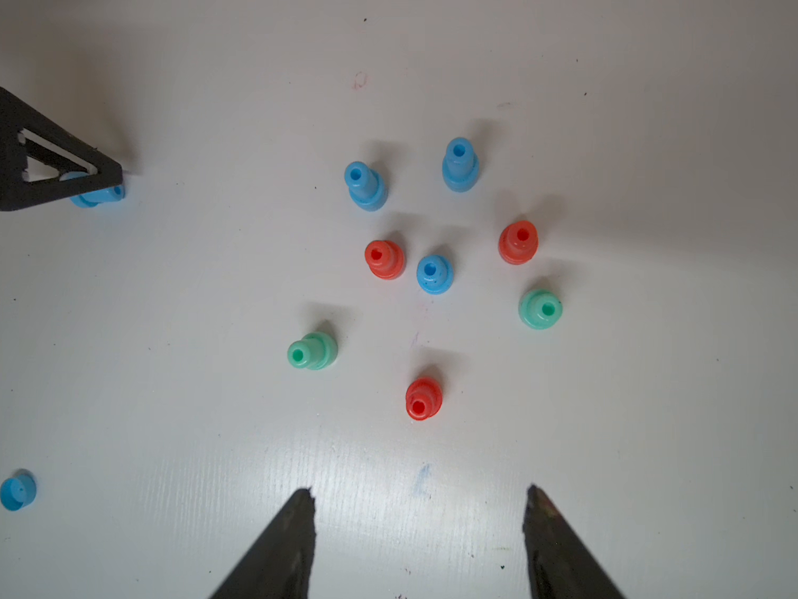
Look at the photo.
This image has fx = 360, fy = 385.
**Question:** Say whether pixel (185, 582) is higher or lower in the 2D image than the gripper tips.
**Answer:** Lower

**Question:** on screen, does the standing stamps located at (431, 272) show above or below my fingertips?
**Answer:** Above

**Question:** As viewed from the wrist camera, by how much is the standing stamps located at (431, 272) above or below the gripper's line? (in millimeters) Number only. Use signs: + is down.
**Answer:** -4

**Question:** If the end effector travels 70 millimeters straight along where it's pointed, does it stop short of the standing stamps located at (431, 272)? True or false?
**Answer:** True

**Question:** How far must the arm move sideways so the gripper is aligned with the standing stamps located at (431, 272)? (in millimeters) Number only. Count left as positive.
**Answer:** -8

